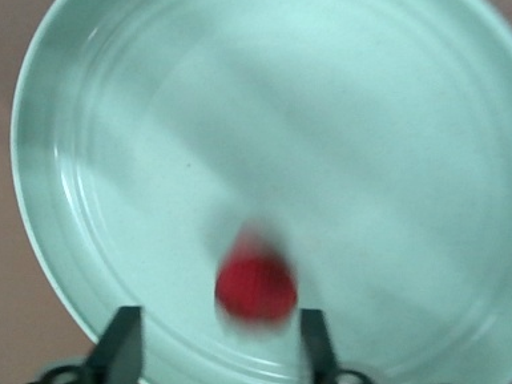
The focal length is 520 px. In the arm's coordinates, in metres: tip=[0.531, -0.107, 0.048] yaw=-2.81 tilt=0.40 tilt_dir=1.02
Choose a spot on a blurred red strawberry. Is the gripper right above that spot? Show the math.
Blurred red strawberry: at (257, 286)
Spot straight below the gripper: (251, 296)
Gap right in the picture ≈ 0.001 m
Gap up in the picture ≈ 0.002 m
Picture right, in the arm's axes = (cos(yaw), sin(yaw)) = (cos(-2.81), sin(-2.81)) = (-0.946, -0.326)
Picture up, in the arm's axes = (-sin(yaw), cos(yaw)) = (0.326, -0.946)
Move = gap right × picture right + gap up × picture up = 0.001 × (-0.946, -0.326) + 0.002 × (0.326, -0.946) = (0.000, -0.002) m
New position = tip + move = (0.531, -0.107) + (0.000, -0.002) = (0.531, -0.109) m
Distance to move = √(0.000² + (-0.002)²) = 0.002 m
Lined up (within 0.02 m)? 0.002 < 0.02, so yes
